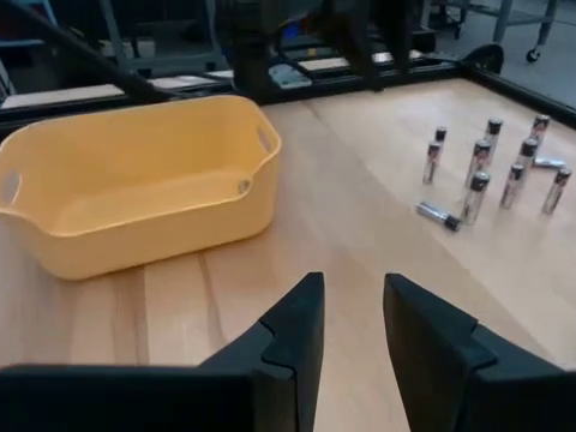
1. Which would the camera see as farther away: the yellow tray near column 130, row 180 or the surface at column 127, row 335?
The yellow tray near column 130, row 180.
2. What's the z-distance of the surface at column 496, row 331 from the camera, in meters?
0.247m.
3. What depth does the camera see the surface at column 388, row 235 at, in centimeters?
33.1cm.
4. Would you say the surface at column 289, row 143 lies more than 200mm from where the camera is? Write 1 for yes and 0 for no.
1
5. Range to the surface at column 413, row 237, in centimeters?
32.8cm.
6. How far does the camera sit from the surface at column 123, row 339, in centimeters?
26.2cm.
